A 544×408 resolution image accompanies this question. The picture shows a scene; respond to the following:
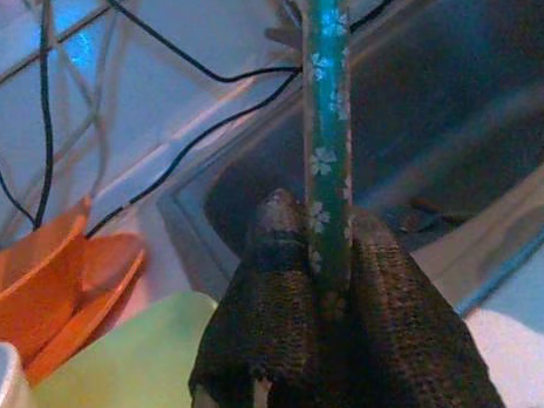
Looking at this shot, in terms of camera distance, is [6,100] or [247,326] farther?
[6,100]

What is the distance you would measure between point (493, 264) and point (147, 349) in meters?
0.178

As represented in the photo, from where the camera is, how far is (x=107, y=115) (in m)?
0.538

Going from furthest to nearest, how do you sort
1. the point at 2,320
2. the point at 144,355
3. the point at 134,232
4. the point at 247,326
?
the point at 134,232
the point at 2,320
the point at 144,355
the point at 247,326

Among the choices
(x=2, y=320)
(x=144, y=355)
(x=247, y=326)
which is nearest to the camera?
(x=247, y=326)

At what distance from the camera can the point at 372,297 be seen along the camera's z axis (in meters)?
0.066

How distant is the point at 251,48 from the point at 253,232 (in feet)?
1.744

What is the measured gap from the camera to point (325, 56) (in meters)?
0.065

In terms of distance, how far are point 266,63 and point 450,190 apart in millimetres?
272

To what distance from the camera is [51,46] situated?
1.657 feet

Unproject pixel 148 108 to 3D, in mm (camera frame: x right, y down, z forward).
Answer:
(-146, -112, 552)

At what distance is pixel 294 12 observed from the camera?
55.6cm

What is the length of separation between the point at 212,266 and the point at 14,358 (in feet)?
0.489

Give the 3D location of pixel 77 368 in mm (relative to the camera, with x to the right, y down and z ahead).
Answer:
(-115, 98, 283)

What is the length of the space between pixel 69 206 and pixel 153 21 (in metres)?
0.235

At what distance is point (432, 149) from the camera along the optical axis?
570 mm

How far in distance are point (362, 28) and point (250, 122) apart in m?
0.196

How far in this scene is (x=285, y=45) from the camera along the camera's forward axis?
58.8 cm

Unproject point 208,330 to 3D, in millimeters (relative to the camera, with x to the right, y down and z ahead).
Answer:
(-9, 18, 68)

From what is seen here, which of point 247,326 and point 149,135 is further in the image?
point 149,135

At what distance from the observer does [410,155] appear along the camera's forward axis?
56.4cm

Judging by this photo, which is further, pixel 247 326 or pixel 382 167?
pixel 382 167

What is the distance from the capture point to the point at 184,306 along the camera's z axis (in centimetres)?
26.6
